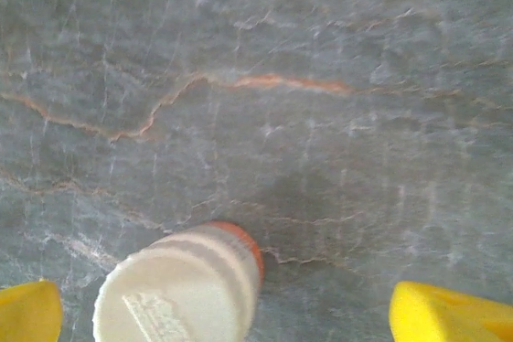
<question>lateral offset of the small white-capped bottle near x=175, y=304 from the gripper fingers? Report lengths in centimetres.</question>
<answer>left: 1.3</answer>
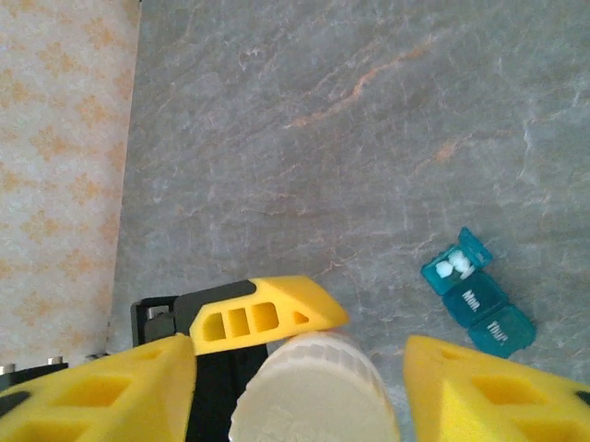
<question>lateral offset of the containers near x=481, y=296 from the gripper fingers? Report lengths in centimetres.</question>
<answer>right: 13.7</answer>
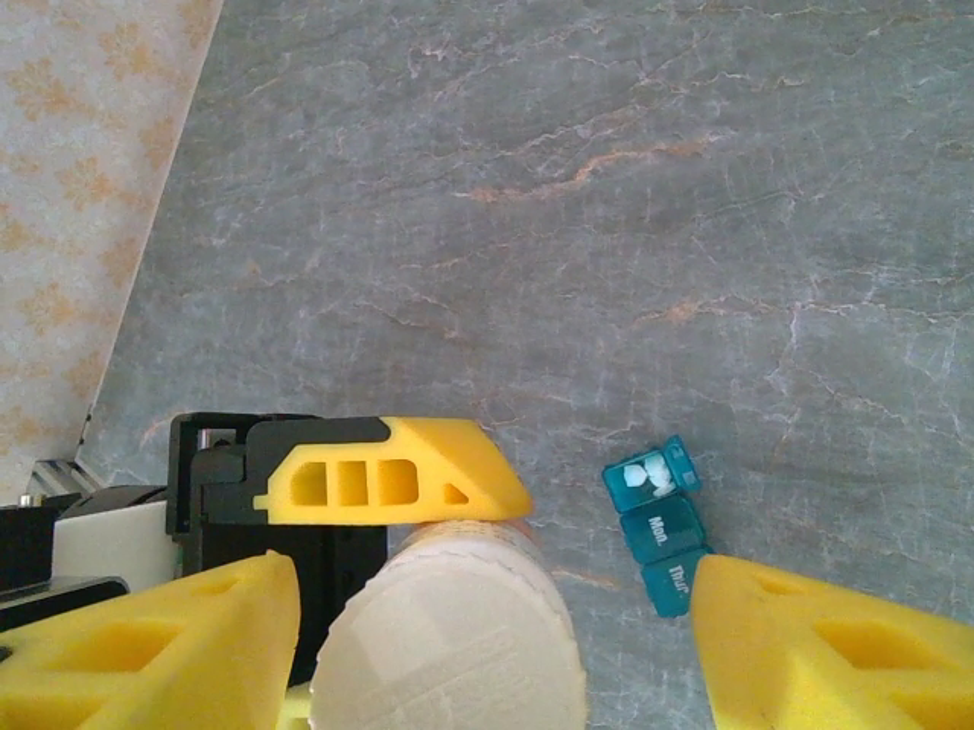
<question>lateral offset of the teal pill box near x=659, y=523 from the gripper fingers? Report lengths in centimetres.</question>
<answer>right: 9.0</answer>
